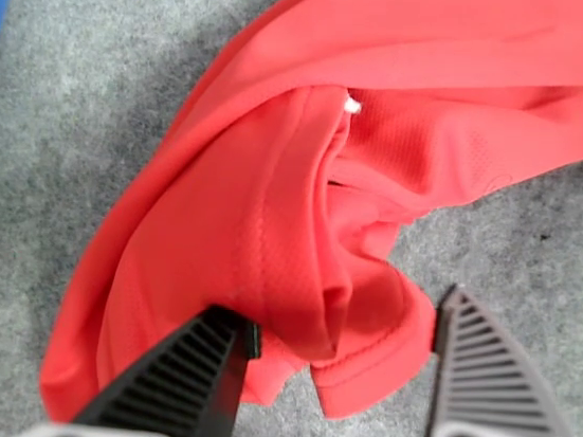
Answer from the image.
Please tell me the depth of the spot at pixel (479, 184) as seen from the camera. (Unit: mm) about 159 mm
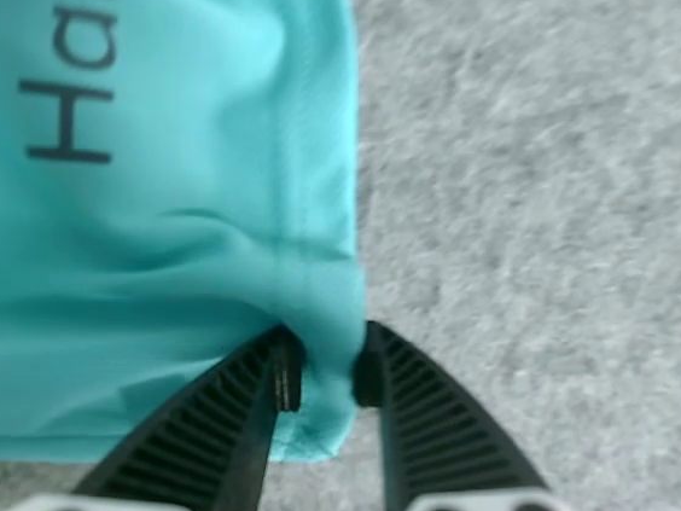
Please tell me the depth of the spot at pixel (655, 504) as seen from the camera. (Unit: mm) about 141 mm
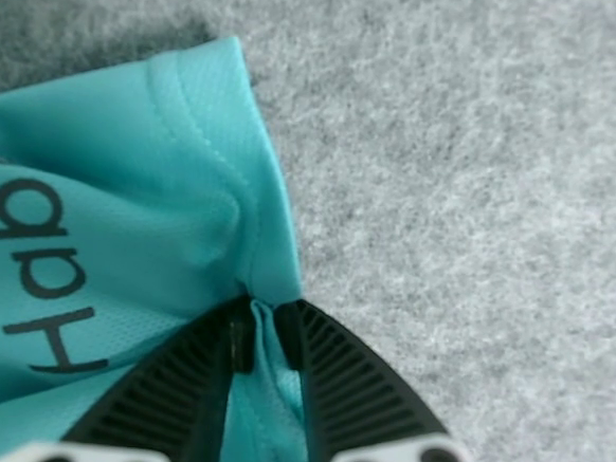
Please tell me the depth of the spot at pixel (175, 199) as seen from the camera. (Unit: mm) about 125 mm
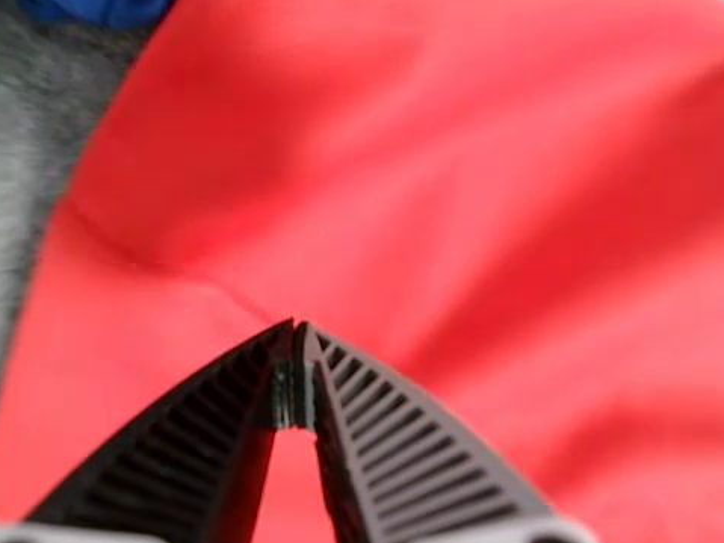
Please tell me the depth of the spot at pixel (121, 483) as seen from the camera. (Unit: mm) about 86 mm
